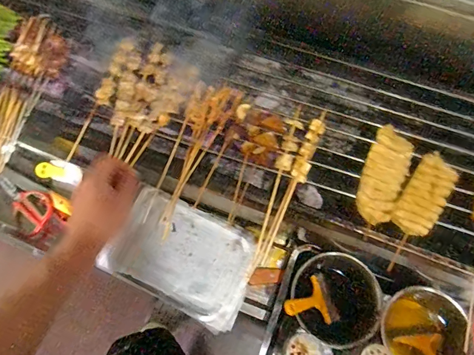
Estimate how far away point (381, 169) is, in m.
0.618
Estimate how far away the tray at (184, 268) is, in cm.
76.7
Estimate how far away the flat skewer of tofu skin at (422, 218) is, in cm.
60.7
